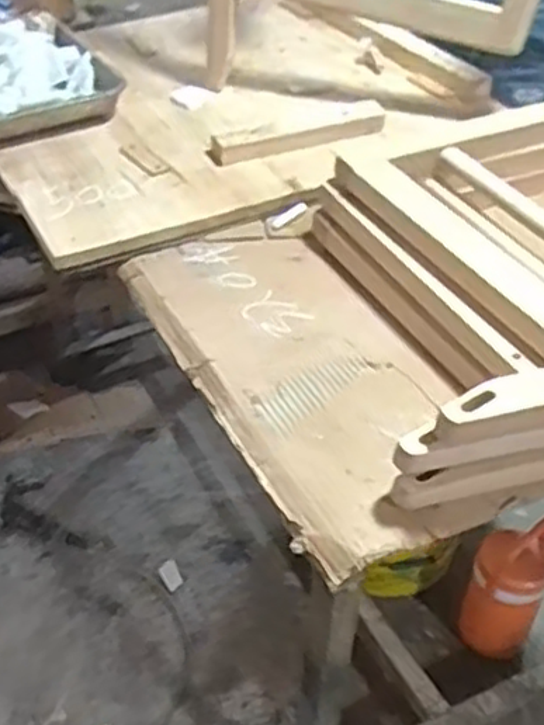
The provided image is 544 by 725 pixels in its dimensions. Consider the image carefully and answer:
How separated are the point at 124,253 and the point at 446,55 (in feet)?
2.063

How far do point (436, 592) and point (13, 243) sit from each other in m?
1.282

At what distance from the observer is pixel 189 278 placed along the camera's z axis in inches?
40.54

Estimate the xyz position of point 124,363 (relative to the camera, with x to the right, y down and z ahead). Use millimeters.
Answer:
(-376, 5, 2105)

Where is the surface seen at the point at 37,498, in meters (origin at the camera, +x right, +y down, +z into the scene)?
(-0.505, 0.292, 1.752)

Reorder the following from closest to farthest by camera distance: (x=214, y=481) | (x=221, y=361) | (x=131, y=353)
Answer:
(x=221, y=361) < (x=214, y=481) < (x=131, y=353)

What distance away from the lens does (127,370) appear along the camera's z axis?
211.9cm

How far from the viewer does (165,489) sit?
1800 mm

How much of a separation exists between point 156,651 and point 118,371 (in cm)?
80.4

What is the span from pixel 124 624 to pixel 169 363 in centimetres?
76.7

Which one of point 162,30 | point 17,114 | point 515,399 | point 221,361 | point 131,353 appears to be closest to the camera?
point 515,399

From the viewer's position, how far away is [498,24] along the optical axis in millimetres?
1199

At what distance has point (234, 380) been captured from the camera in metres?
0.878

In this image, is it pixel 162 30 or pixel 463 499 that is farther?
pixel 162 30

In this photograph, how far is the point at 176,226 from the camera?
1079 mm

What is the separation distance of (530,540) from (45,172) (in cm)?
91.9

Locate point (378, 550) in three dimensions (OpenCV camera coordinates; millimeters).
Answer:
(90, 161, 718)

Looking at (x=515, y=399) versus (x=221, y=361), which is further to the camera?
(x=221, y=361)

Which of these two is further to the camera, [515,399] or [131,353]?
[131,353]

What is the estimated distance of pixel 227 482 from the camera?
1809mm

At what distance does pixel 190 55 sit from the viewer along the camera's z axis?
1.428 meters

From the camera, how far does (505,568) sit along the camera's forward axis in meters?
1.360

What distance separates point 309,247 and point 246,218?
0.097 meters
